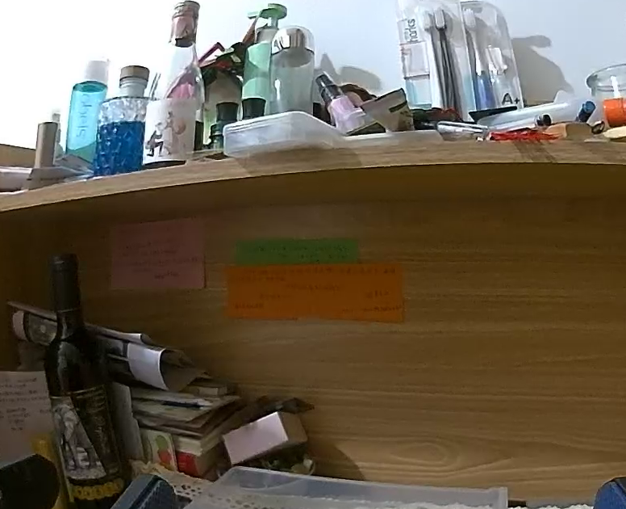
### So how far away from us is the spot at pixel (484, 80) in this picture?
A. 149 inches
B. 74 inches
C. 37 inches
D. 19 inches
D

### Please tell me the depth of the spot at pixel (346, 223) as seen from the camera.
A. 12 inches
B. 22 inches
B

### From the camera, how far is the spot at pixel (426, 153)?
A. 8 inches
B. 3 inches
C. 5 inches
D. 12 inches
D

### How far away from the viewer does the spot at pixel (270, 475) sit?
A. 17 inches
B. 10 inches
A

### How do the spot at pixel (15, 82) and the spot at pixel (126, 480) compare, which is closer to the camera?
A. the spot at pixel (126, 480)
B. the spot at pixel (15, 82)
A

